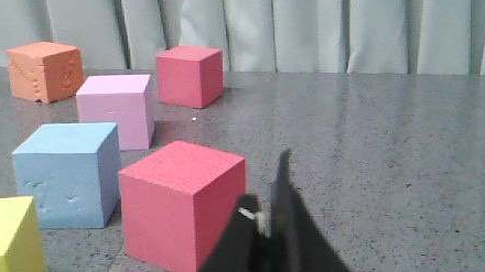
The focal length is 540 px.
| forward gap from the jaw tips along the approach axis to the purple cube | 37.8 cm. |
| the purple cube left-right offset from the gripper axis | 13.5 cm to the left. |
